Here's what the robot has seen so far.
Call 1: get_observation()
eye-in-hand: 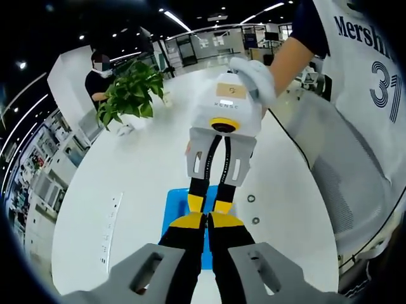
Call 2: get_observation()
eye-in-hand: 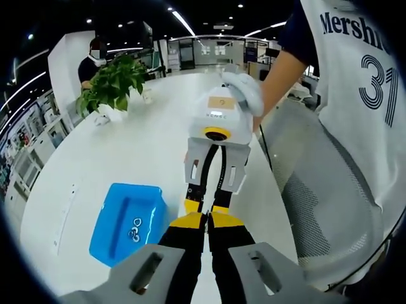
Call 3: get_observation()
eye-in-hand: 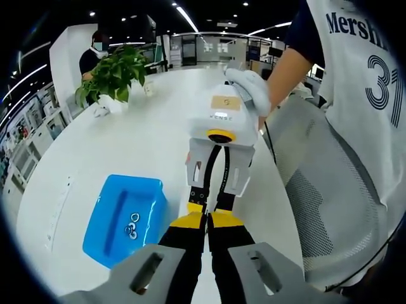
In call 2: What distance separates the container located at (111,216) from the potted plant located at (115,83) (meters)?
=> 0.478 m
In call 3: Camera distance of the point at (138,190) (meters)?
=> 0.230 m
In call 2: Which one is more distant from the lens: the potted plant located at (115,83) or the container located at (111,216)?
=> the potted plant
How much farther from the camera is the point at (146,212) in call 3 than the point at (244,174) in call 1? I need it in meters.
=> 0.057 m
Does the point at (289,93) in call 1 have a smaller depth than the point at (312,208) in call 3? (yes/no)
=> no
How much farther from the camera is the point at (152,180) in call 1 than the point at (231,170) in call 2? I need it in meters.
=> 0.219 m
